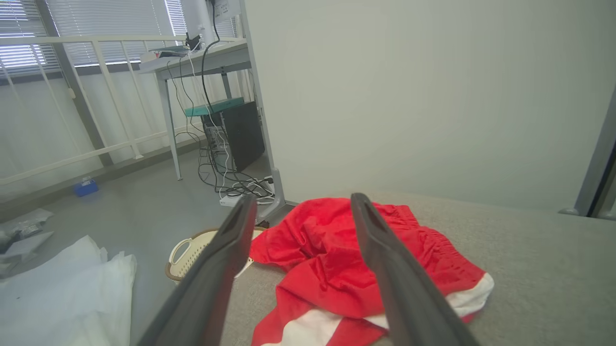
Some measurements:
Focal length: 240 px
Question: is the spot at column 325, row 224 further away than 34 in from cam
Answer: No.

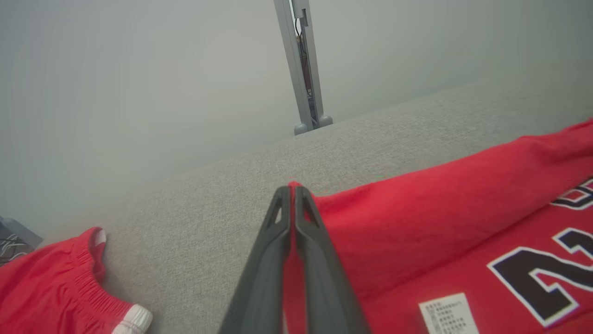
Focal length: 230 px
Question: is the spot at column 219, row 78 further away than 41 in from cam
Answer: No.

